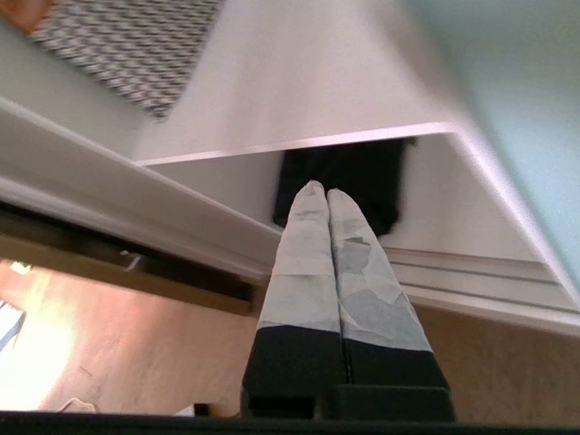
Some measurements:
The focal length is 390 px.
As far as I can tell, pixel <80, 78> is 25.6 inches from the camera.
As far as I can tell, the black bag at <365, 169> is 34.3 inches from the camera.
As far as I can tell, pixel <154, 220> is 30.8 inches from the camera.
As far as I can tell, pixel <274, 178> is 39.2 inches from the camera.
